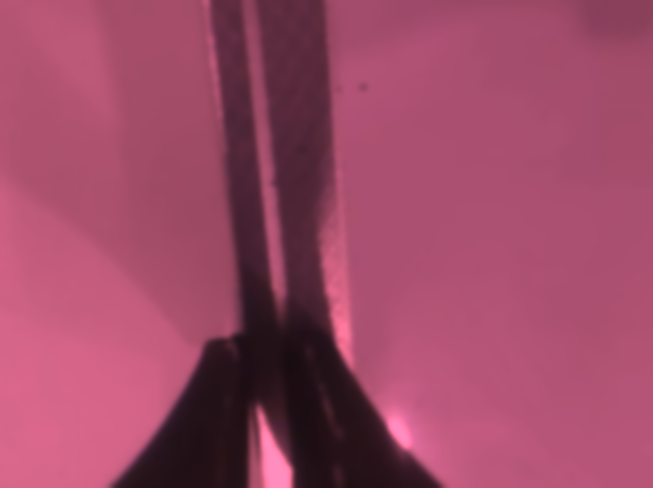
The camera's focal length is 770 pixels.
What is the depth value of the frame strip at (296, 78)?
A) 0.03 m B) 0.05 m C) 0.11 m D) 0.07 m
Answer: C
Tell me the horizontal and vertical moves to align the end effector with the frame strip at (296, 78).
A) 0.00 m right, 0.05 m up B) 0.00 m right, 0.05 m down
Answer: A
